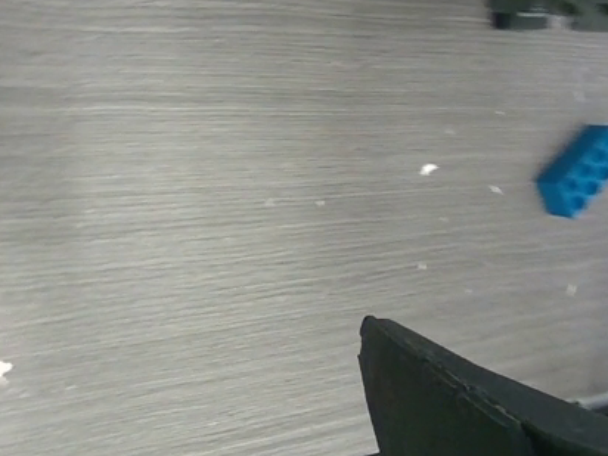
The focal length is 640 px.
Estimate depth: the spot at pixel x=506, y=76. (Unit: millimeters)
about 445 millimeters

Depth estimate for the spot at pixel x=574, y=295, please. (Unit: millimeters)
about 534 millimeters

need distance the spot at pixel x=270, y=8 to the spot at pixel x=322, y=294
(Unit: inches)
about 6.5 inches

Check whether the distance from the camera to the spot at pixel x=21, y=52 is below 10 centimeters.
no

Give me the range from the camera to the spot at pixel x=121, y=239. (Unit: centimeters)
about 31.0 centimeters

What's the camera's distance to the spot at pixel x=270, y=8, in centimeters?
about 33.7 centimeters

